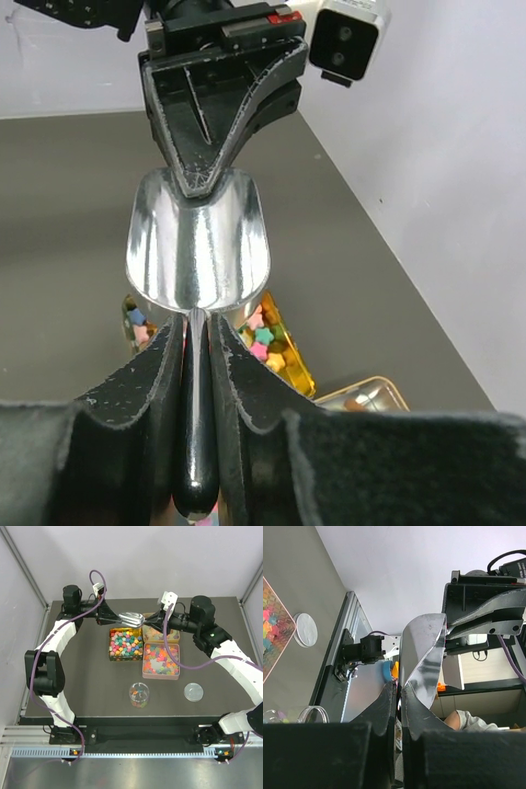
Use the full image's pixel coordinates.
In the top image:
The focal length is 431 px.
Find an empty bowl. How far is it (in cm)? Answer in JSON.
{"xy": [198, 247], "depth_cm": 19.2}
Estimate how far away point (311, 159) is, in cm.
75.4
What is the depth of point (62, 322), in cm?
49.6
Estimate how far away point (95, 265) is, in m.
0.547
